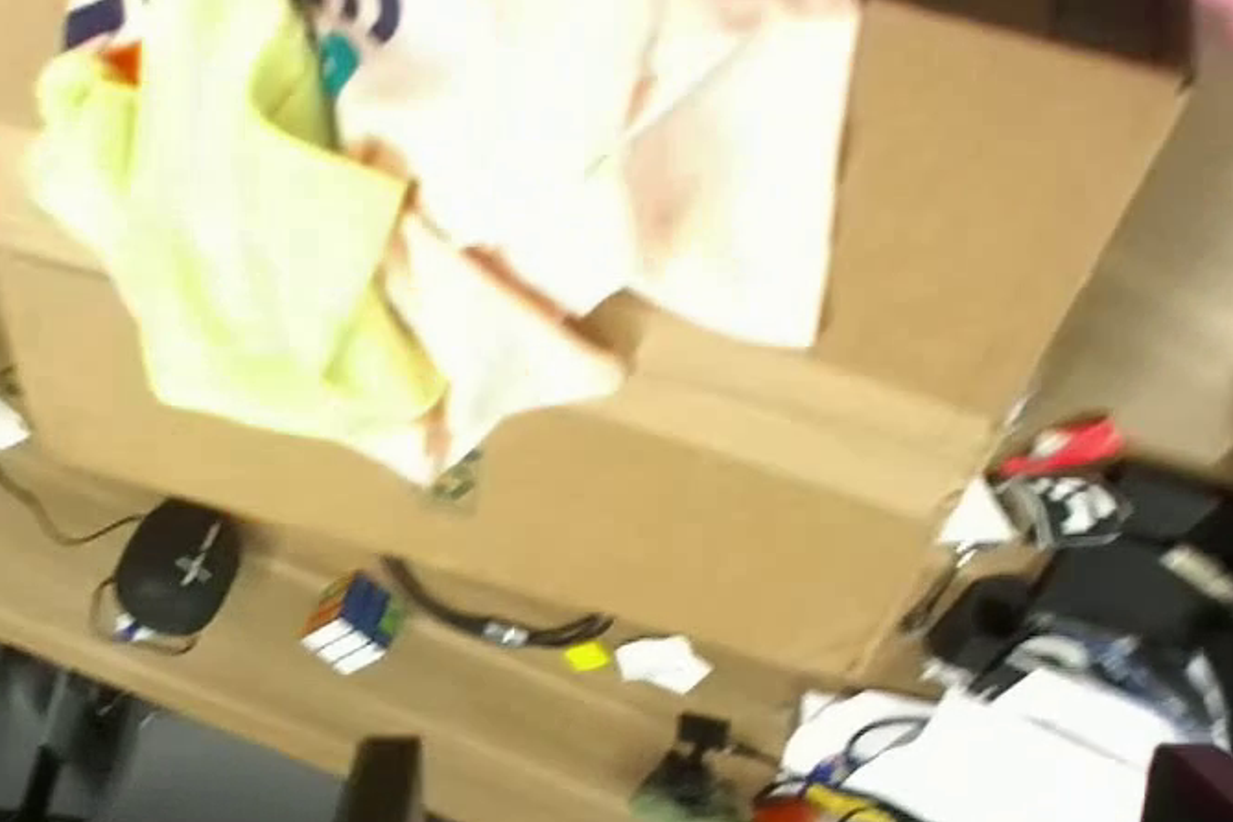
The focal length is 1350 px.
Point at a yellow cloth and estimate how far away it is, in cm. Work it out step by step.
Position in the image: (194, 176)
Edge pixels: (139, 61), (372, 437)
Apparent size = √((372 − 139)² + (437 − 61)²) = 442 px
Actual size ≈ 16.6 cm
Depth = focal length × actual size ÷ apparent size = 1350 × 16.6 ÷ 442 = 50.7 cm
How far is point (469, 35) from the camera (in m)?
0.427
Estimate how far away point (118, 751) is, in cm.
212.7
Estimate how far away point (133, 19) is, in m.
0.477
